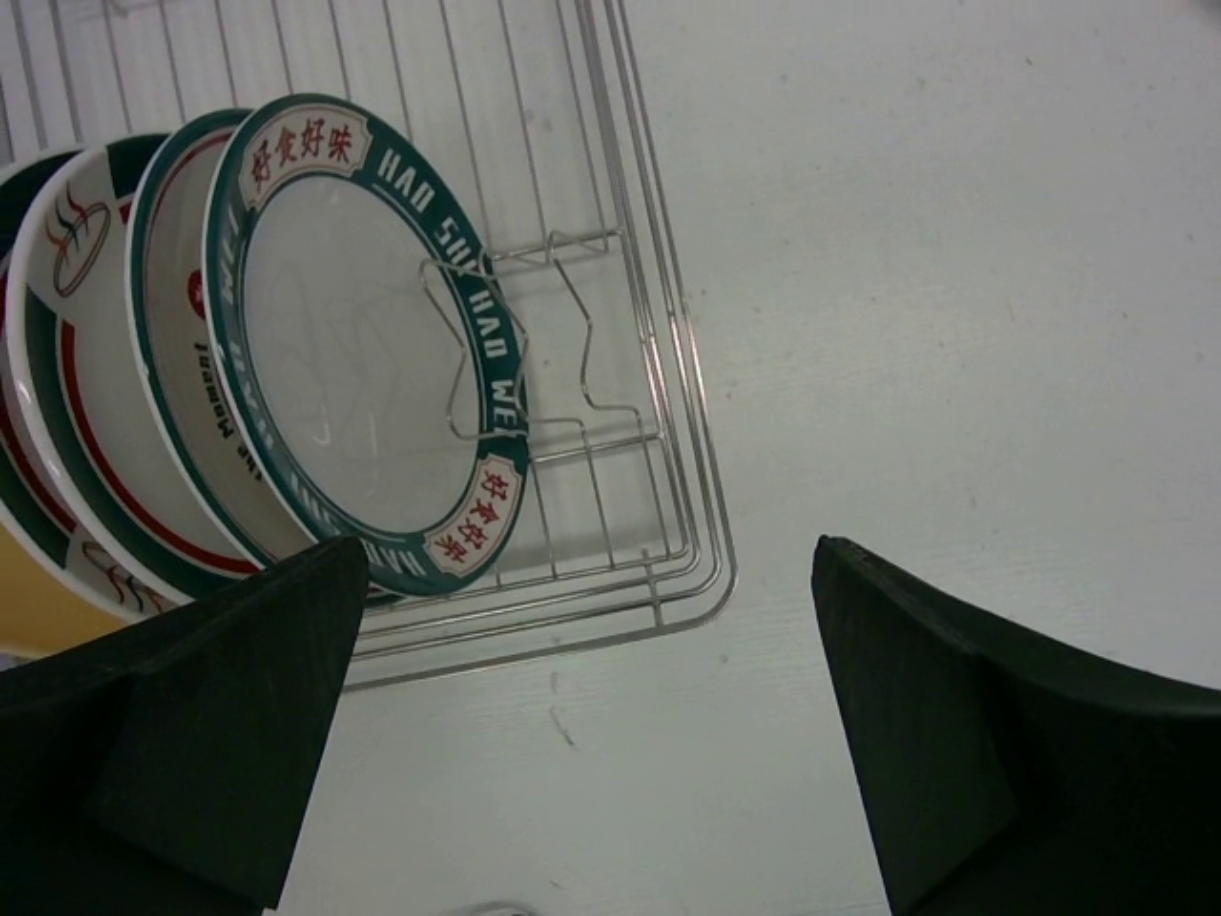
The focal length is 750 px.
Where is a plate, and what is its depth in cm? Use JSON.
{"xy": [346, 371], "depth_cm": 29.0}
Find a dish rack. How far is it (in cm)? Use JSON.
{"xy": [516, 94], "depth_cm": 40.6}
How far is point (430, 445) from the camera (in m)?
0.337
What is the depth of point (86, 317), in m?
0.246
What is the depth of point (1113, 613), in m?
0.394
